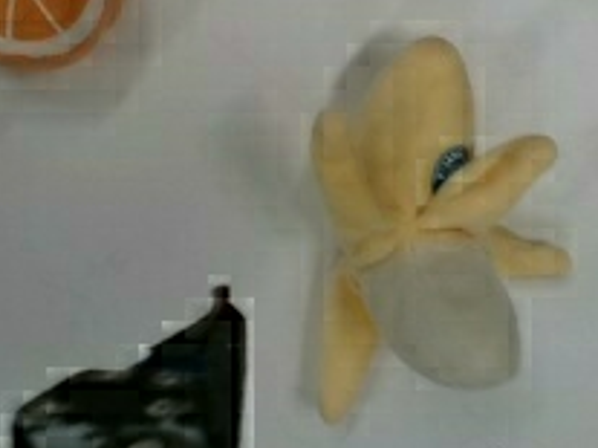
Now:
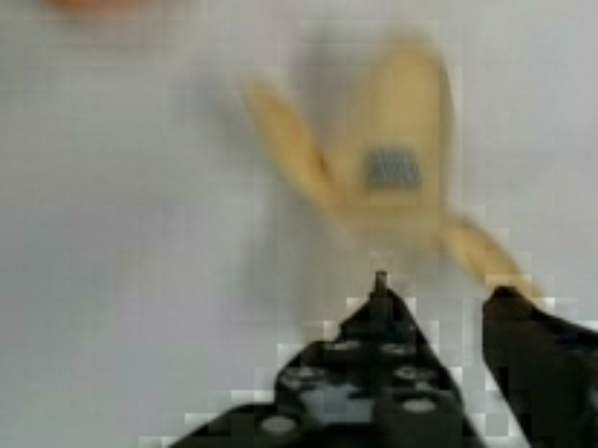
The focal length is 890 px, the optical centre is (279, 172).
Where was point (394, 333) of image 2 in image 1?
on the gripper
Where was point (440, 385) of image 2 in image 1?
on the gripper
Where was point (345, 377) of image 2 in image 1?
on the gripper
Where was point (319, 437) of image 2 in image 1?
on the gripper
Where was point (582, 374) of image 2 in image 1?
on the gripper
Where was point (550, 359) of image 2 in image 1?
on the gripper
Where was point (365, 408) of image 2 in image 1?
on the gripper
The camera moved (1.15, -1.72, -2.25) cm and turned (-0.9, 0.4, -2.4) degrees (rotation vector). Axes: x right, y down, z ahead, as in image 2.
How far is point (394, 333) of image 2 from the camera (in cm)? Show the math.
In image 1: it moves with the camera, so can't triangulate
Depth ≈ 14.3 cm
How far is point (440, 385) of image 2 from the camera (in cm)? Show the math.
In image 1: it moves with the camera, so can't triangulate
Depth ≈ 12.4 cm
